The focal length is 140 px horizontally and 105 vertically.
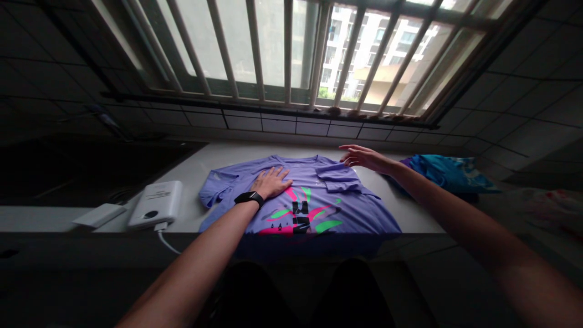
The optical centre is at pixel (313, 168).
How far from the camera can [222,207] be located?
0.344m

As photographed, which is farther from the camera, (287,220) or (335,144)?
(335,144)

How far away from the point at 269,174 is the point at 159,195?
0.256 meters

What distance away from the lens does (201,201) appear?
349 millimetres

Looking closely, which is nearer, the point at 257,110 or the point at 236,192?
the point at 236,192

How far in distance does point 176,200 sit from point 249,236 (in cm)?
21.2

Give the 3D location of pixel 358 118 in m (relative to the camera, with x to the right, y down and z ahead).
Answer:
(0.198, -0.288, 0.625)

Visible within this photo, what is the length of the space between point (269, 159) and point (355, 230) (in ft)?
1.351

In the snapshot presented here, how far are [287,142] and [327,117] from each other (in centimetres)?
24.4

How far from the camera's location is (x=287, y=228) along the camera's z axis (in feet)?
1.051

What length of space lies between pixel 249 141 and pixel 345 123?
1.482 ft

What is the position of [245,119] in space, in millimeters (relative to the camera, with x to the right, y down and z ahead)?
(-287, -273, 608)

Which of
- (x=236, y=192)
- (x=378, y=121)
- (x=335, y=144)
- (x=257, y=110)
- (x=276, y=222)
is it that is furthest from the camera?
(x=335, y=144)

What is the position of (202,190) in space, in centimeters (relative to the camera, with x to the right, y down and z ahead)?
(-28.5, 7.6, 37.0)

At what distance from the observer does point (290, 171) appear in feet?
1.655

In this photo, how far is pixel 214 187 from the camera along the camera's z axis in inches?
14.97

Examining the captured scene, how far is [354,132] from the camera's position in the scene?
68.2 centimetres

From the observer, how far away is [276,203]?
38.0 centimetres

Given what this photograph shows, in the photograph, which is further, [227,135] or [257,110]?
[227,135]

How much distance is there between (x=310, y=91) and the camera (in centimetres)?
55.0

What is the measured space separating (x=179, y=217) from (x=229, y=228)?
0.195 metres

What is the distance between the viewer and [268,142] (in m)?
0.688

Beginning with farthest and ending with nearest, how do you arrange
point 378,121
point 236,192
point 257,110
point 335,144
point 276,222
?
point 335,144 → point 378,121 → point 257,110 → point 236,192 → point 276,222
